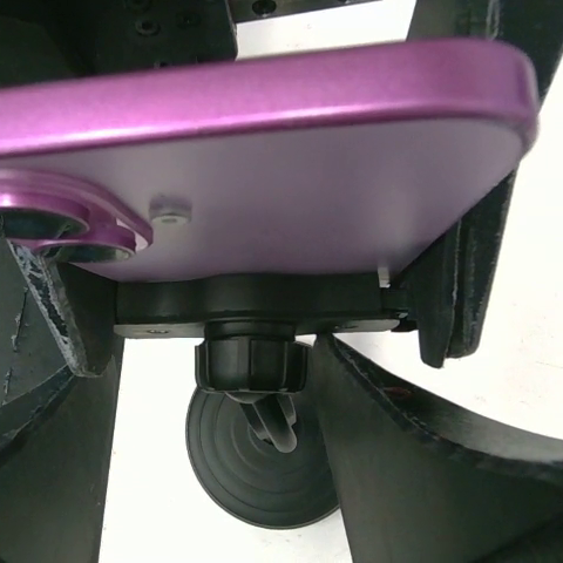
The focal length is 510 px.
Operator: What's the spacing between the jaw tips and the purple phone, in centimeters? Number only.
Robot: 9.7
